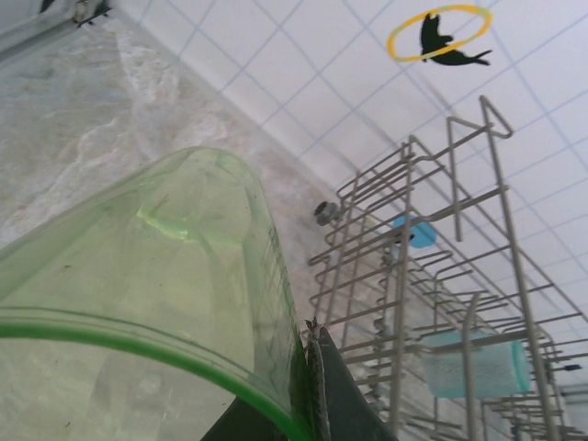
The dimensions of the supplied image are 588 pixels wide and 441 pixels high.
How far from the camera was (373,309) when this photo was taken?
48.0 centimetres

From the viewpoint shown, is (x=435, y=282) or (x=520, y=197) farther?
(x=435, y=282)

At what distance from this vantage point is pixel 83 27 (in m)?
0.393

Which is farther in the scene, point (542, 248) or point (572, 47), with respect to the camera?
point (542, 248)

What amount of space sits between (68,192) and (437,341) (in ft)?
1.388

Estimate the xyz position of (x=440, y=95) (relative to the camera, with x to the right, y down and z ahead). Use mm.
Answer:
(184, -158, 446)

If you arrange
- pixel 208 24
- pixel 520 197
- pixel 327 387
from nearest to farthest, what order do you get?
1. pixel 327 387
2. pixel 208 24
3. pixel 520 197

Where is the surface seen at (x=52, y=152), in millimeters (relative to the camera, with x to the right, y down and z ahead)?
(-209, -61, 310)

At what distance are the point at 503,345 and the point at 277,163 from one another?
0.349m

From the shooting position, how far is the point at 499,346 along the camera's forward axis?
0.386m

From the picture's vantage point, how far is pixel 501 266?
2.062 feet

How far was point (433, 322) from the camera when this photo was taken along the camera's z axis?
579mm

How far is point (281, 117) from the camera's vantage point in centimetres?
51.9

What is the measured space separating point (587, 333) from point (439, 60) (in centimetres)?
64.0

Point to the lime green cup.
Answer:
(155, 265)

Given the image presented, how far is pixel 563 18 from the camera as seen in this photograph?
365mm

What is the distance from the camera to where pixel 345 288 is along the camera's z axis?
479mm

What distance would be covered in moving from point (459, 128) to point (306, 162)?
0.221m
